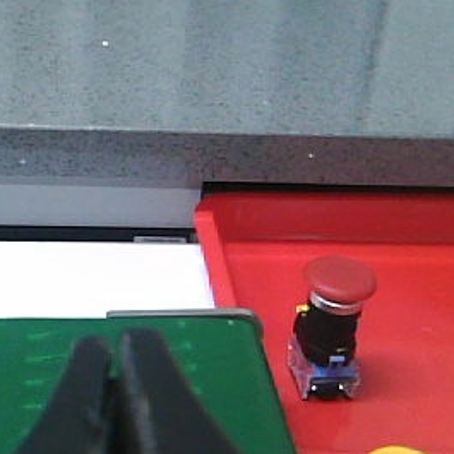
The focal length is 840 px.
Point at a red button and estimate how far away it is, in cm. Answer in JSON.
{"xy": [340, 278], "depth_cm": 45.4}
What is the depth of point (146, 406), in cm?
9.1
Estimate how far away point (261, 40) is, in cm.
73.0
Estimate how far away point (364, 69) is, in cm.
68.0
